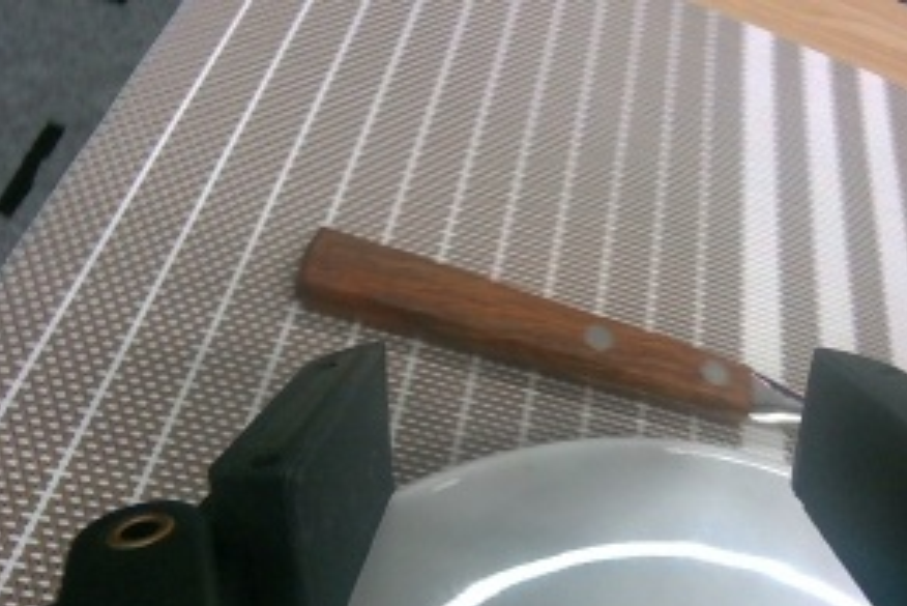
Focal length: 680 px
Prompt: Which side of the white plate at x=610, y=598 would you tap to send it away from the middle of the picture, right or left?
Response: Left.

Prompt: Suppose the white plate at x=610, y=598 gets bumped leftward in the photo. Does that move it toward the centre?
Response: Yes.

